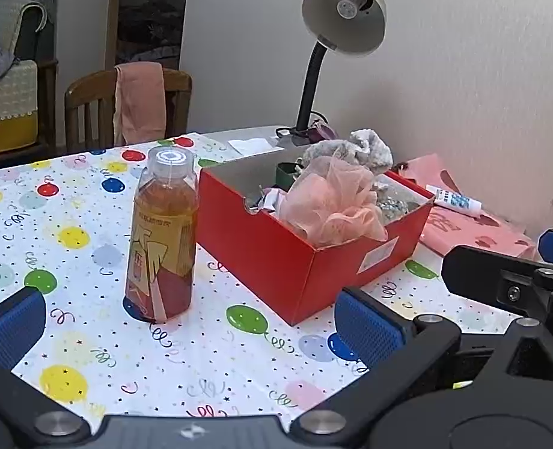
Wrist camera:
Prompt: Can you see whether the surface at (208, 341) or the surface at (260, 20) is farther from the camera?
A) the surface at (260, 20) B) the surface at (208, 341)
Response: A)

Prompt: From where this photo was taken, how far away is the surface at (202, 97)?
A) 2315 millimetres B) 1318 millimetres
Response: B)

Prompt: Distance, the surface at (176, 112) to the surface at (135, 35)?
A) 1288 millimetres B) 2396 millimetres
Response: B)

Prompt: Say the depth of the surface at (428, 348).
A) 141 millimetres B) 84 millimetres
Response: B)

Prompt: So how far away from us is the surface at (135, 35) in this picture?
A) 3270 millimetres B) 6126 millimetres
Response: A)

Prompt: Which is closest to the camera between the surface at (176, 112) and the surface at (192, 239)?
A) the surface at (176, 112) B) the surface at (192, 239)
Response: B)

Prompt: What's the length of the vector from the surface at (192, 239) to the surface at (428, 348)?
A) 1404 millimetres B) 711 millimetres C) 360 millimetres
Response: C)

